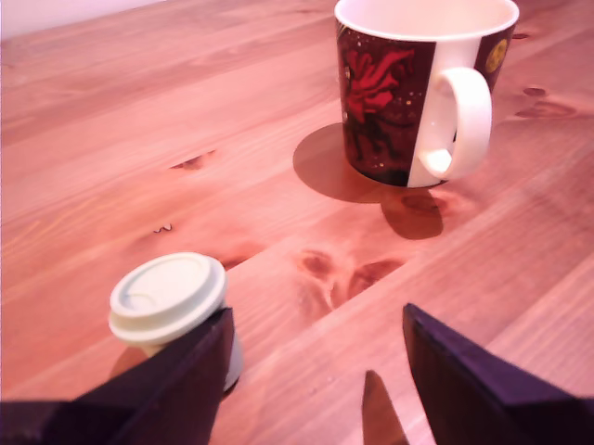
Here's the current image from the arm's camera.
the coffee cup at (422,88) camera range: 18.0 centimetres
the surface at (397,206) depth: 21.4 centimetres
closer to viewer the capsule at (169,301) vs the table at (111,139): the capsule
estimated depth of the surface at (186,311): 11.7 centimetres
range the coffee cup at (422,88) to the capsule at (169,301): 13.5 centimetres
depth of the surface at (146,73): 35.2 centimetres
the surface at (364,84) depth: 19.3 centimetres
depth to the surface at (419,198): 21.8 centimetres
